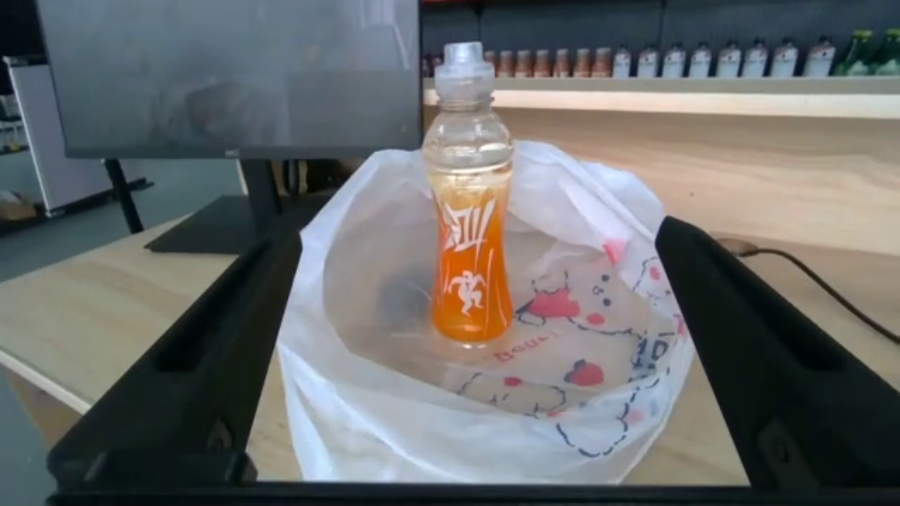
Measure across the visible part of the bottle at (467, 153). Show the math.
Real size ~ 21.7 cm
Edges: (466, 42), (469, 346)
Size in pixels = sqrt((469 - 466)**2 + (346 - 42)**2) = 304 px
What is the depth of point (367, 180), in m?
0.322
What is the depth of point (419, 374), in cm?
34.7
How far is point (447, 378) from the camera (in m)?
0.346
